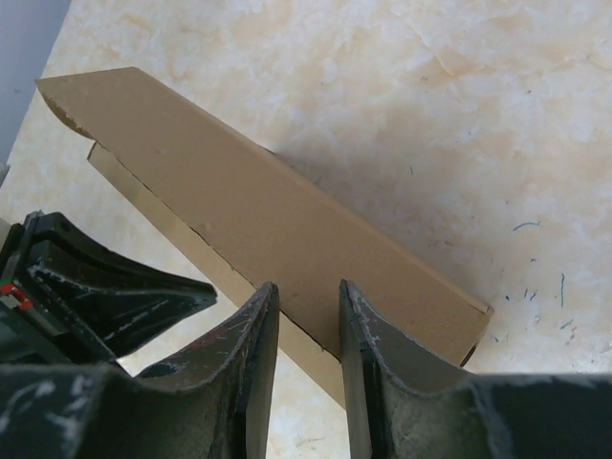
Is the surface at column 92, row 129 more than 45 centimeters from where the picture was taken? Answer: no
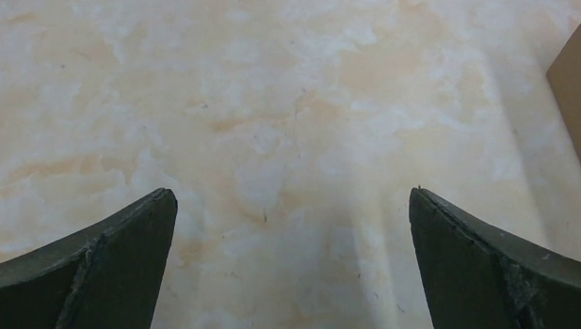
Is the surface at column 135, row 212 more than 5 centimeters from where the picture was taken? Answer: yes
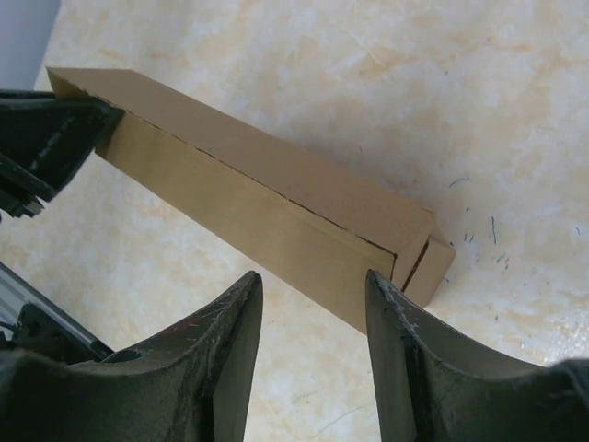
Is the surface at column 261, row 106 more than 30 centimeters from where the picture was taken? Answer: yes
